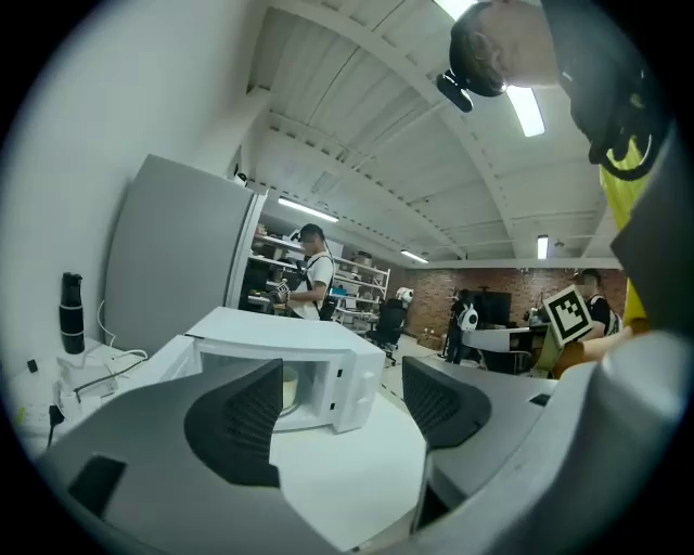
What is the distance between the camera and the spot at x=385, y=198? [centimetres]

Depth: 252.2 centimetres.

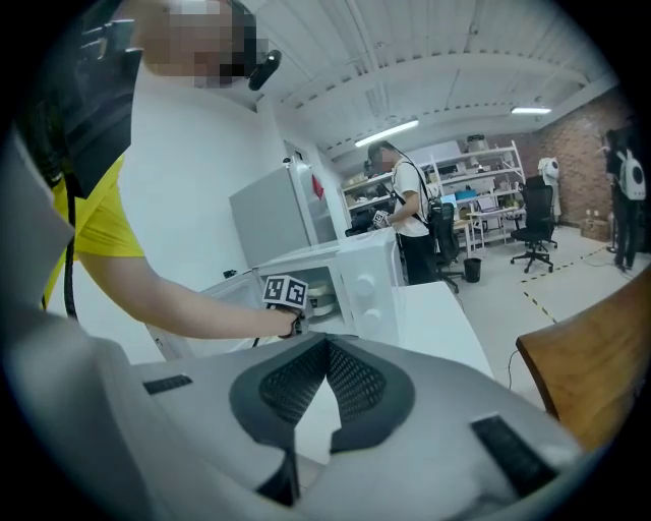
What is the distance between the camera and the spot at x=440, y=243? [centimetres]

Depth: 146.2 centimetres.

